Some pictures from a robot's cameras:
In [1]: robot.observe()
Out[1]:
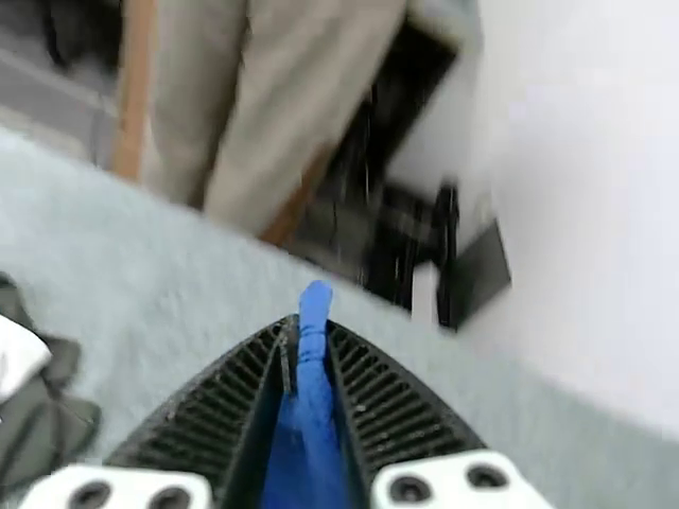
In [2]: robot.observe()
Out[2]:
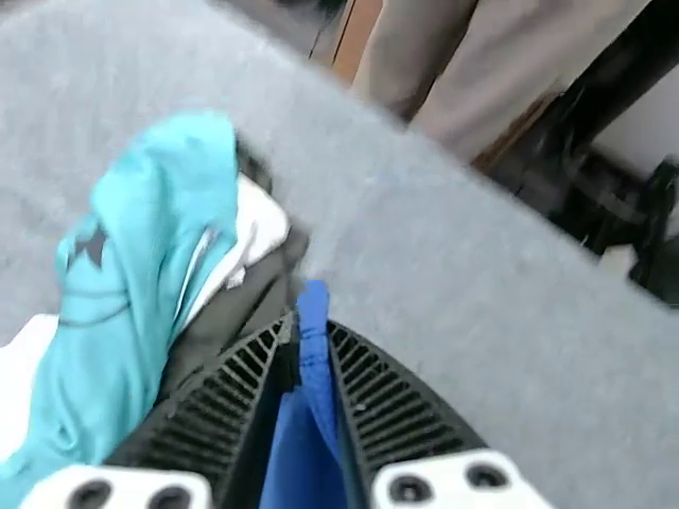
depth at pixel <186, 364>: 0.313m
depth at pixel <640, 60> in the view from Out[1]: 0.917m
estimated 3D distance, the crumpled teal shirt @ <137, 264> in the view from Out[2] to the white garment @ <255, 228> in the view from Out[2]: 0.102m
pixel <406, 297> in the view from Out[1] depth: 1.447m
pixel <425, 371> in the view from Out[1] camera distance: 0.545m
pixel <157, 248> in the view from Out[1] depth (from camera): 0.534m
